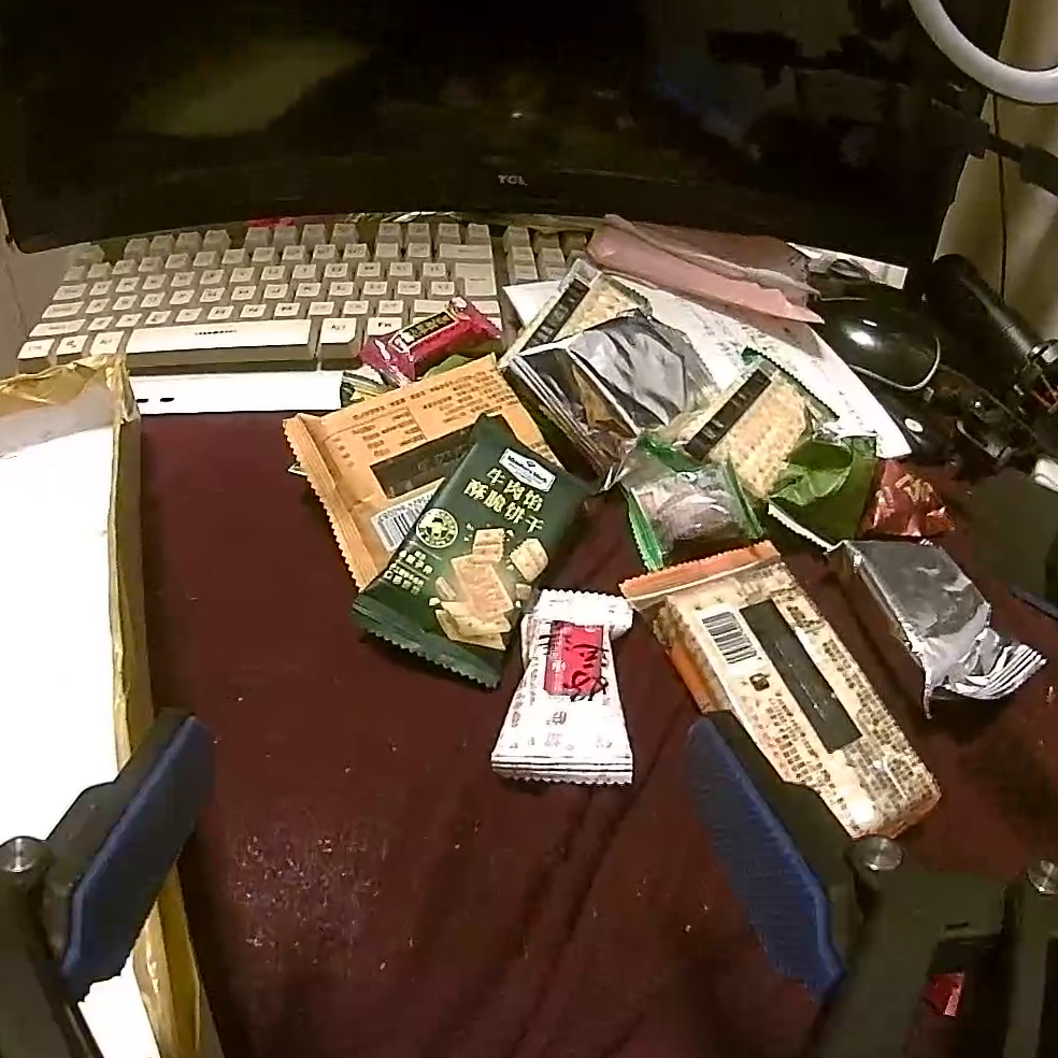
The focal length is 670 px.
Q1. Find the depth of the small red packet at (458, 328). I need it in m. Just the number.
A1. 0.306

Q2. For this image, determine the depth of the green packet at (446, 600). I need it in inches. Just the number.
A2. 8.4

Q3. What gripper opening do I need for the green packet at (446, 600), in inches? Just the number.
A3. 1.8

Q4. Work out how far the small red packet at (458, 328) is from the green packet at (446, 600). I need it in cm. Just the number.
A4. 15.1

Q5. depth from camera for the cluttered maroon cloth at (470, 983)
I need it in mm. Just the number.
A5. 138

